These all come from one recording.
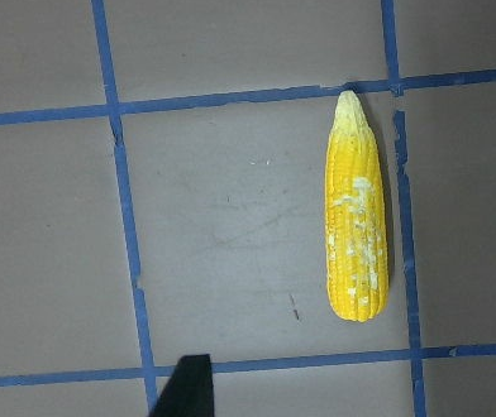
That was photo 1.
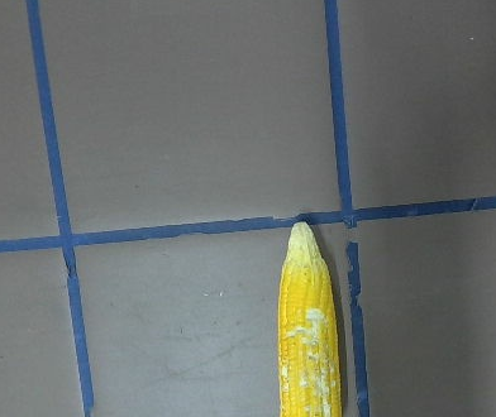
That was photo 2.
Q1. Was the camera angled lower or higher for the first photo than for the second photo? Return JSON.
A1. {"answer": "lower"}

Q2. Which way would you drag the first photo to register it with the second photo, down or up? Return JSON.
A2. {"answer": "down"}

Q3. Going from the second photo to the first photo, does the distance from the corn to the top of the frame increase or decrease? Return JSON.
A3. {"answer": "decrease"}

